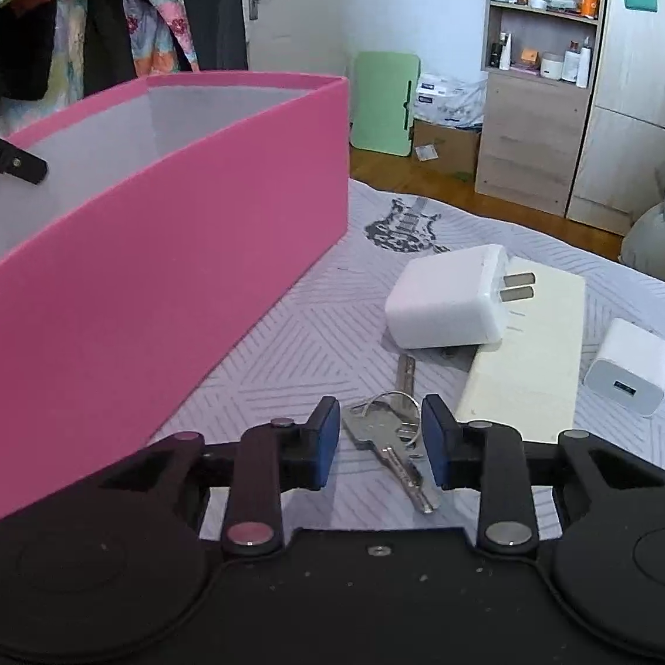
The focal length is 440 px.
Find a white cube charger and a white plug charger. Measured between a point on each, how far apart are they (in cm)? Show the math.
White cube charger: at (627, 372), depth ~ 19.2 cm
White plug charger: at (448, 300), depth ~ 20.1 cm
Offset across the image ~ 9.9 cm
Depth offset = 20.1 - 19.2 = 0.9 cm
Distance = sqrt(offset across the image**2 + depth offset**2) = sqrt(9.9**2 + 0.9**2) = 9.9 cm
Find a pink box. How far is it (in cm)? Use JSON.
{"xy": [76, 303], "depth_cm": 12.3}
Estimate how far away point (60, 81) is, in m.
0.63
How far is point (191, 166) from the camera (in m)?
0.15
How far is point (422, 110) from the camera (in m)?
2.07
